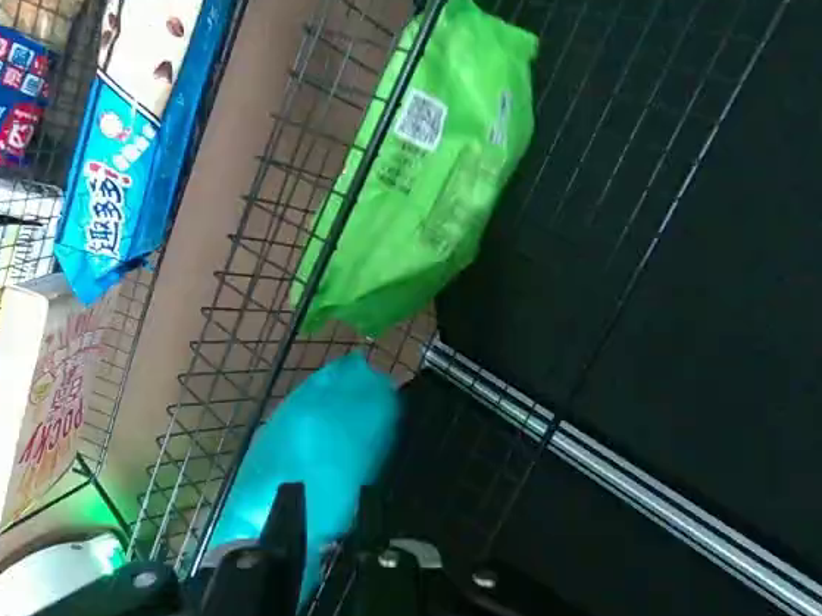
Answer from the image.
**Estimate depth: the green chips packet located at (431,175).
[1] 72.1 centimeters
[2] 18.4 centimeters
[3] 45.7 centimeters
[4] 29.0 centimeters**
[2] 18.4 centimeters

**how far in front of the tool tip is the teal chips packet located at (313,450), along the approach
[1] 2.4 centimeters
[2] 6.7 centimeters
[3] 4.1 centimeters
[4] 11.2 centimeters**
[2] 6.7 centimeters

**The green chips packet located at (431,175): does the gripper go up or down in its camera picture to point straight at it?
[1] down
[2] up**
[2] up

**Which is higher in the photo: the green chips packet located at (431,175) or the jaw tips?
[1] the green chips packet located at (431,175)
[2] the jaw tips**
[1] the green chips packet located at (431,175)

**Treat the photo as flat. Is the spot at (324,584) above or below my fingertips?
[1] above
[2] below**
[2] below

